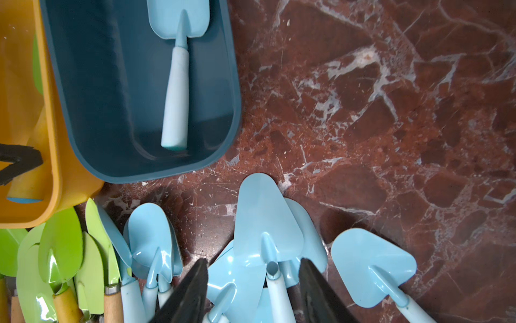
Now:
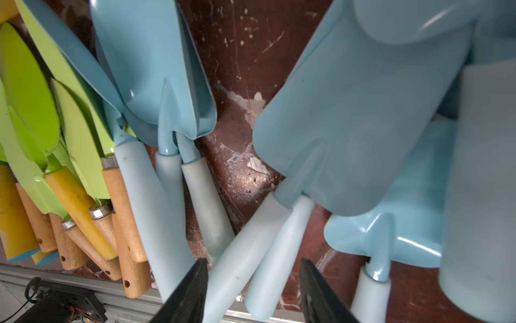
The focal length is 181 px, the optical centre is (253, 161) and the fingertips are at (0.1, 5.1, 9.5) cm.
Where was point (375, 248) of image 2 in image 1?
out of view
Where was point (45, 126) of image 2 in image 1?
[70, 263]
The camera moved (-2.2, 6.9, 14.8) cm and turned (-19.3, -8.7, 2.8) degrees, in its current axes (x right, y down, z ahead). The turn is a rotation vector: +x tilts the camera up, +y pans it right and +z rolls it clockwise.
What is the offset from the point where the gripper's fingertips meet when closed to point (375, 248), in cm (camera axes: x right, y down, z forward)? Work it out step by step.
Same point in image 1: out of view, so can't triangulate
Depth by eye: about 11.7 cm
Right of the camera: about 8.0 cm
Down from the camera: about 5.2 cm
From the fingertips = (right, down, depth) - fingertips = (8.0, 5.2, 11.7) - (0.1, 5.1, 9.5) = (7.9, 0.1, 2.2) cm
Would closing now pinch that exact spot? no
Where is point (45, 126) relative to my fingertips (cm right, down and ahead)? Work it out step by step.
Same point in image 1: (70, 263)
Lens distortion: small
With the camera's turn undone = (70, 263) rotated by (19.3, 8.7, -2.8) degrees = (137, 192)
Shift in x = 137 - 45 = 92 px
Pixels from centre = 137 - 253 = -116 px
Depth = (focal length * move right - pixels from centre * move ahead) / shift = (181 * (-2.2) - (-116) * 14.8) / 92 = (-398.2 - (-1716.8)) / 92 = 1318.6 / 92 = 14.3 cm
Right of the camera: about -16.4 cm
Down from the camera: about -2.6 cm
From the fingertips = (right, down, depth) - fingertips = (-16.4, -2.6, 14.3) - (0.1, 5.1, 9.5) = (-16.5, -7.7, 4.8) cm
Would closing now pinch that exact spot? no
